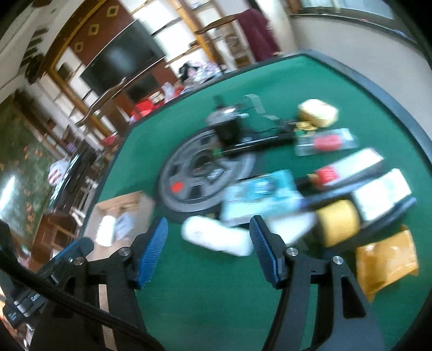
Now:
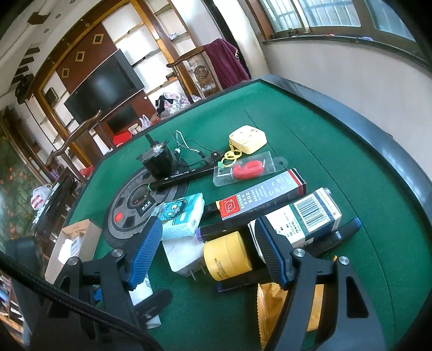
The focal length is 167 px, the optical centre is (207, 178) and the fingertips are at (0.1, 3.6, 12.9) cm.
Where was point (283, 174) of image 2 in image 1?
[365, 150]
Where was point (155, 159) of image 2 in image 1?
[232, 123]
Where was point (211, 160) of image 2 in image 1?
[288, 129]
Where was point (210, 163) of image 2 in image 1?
[287, 132]
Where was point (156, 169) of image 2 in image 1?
[227, 134]
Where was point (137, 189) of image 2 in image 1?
[196, 155]
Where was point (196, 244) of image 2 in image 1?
[298, 215]
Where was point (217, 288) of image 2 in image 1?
[325, 254]
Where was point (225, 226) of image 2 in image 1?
[327, 195]
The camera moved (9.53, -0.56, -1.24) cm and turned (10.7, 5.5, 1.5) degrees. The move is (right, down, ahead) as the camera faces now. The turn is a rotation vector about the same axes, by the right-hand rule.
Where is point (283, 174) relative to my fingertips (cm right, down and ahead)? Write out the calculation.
Same point in image 1: (365, 150)
Lens distortion: too large to triangulate
Estimated depth ≈ 16.1 cm
Right of the camera ≈ 7.9 cm
Down from the camera ≈ -0.3 cm
From the fingertips = (right, down, depth) − fingertips = (7.9, -0.3, 16.1) − (0.1, 3.6, 12.9) = (7.8, -3.9, 3.2) cm
Between the fingers? no
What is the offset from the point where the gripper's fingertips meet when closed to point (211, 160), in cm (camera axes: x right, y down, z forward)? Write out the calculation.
Same point in image 1: (288, 129)
Lens distortion: too large to triangulate
Estimated depth ≈ 26.9 cm
Right of the camera = (x − centre x) × depth / focal length = (211 − 207) × 26.9 / 167 = 0.6 cm
Down from the camera = (y − centre y) × depth / focal length = (160 − 178) × 26.9 / 167 = -2.9 cm
From the fingertips = (right, down, depth) − fingertips = (0.6, -2.9, 26.9) − (0.1, 3.6, 12.9) = (0.5, -6.5, 14.0) cm
Between the fingers? no
